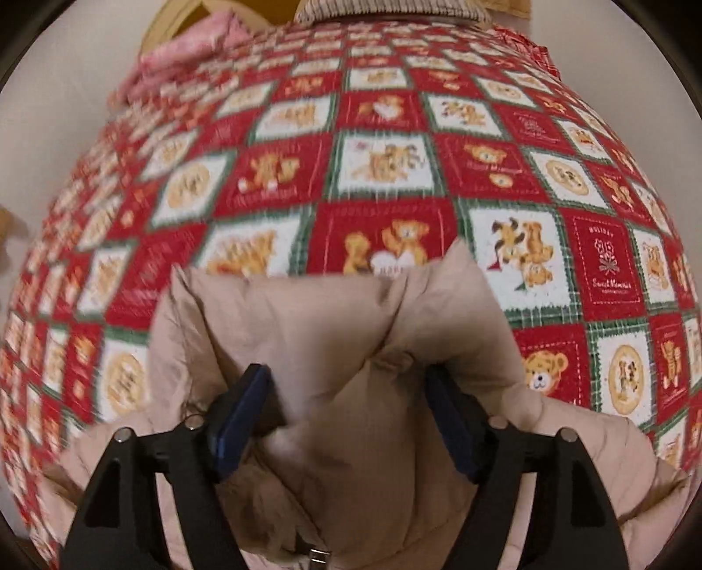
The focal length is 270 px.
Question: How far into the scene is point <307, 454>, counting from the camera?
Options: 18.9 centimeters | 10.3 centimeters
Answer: 10.3 centimeters

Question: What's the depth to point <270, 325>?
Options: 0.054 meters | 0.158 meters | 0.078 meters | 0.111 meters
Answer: 0.111 meters

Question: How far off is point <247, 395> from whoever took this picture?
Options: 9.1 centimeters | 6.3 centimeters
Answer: 9.1 centimeters

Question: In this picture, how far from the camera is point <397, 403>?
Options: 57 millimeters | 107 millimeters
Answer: 107 millimeters

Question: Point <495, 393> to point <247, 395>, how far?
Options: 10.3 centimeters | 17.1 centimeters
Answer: 10.3 centimeters

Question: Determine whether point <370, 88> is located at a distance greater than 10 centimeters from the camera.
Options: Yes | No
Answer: Yes

